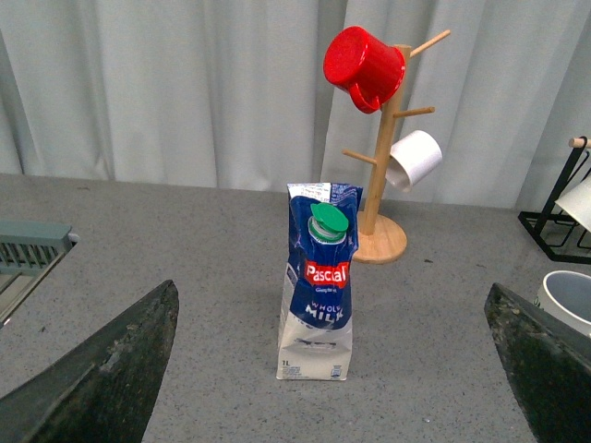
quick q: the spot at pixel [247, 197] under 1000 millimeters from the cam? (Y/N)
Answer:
Y
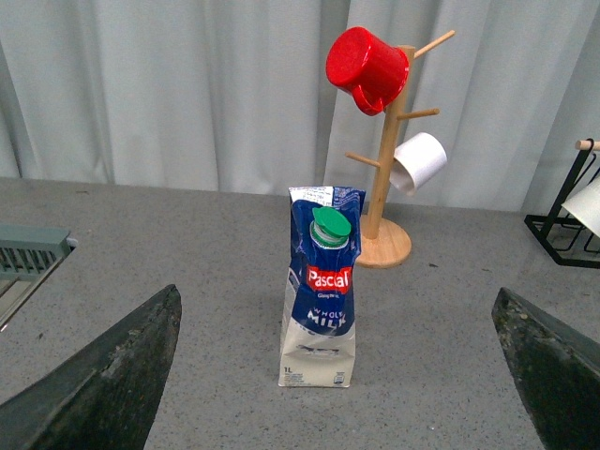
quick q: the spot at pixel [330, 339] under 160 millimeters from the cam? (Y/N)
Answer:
N
